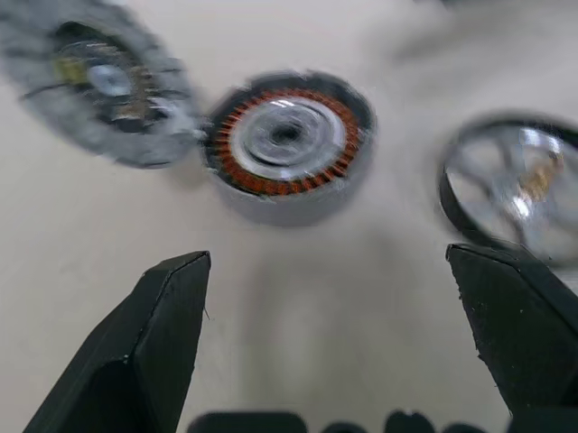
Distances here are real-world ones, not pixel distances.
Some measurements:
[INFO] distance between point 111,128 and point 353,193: 5 inches
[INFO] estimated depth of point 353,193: 7 inches
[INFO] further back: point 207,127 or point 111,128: point 207,127
